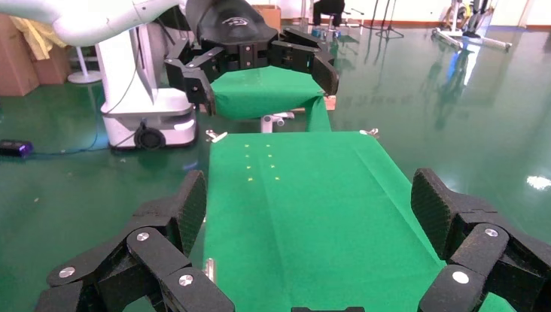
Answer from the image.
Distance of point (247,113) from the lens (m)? ~1.463 metres
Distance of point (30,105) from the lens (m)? ~2.504 metres
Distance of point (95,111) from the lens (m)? ~2.407 metres
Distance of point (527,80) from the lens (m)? ~2.956 metres
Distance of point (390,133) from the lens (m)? ~2.196 metres
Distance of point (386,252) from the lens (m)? ~0.677 metres
